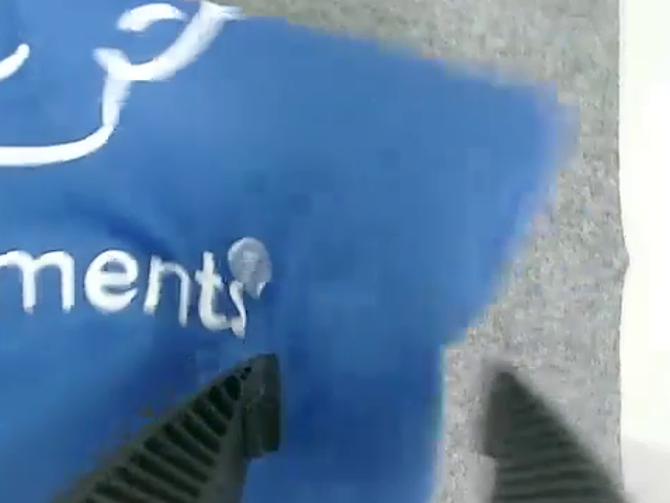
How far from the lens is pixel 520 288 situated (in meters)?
0.330

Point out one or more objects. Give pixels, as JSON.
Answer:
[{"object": "blue shirt", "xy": [214, 219]}]

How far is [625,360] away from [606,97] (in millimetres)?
147

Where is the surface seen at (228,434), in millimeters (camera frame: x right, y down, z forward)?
(-18, 31, 107)

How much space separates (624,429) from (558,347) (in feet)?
0.213

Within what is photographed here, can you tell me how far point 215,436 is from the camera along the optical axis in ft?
0.343

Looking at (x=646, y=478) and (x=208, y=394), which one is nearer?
(x=208, y=394)

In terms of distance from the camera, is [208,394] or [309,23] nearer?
[208,394]

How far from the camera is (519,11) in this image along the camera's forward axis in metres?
0.327

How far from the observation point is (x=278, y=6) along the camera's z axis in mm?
259

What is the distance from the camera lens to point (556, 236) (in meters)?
0.343

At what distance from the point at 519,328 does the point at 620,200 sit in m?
0.098

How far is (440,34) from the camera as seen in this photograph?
30.1 cm

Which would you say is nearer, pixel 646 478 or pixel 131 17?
pixel 131 17

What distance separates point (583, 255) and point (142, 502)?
12.33 inches

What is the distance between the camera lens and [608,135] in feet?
1.178

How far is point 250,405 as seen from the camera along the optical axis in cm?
11.5

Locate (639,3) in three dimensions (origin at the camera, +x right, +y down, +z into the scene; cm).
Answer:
(16.3, -13.2, 34.4)
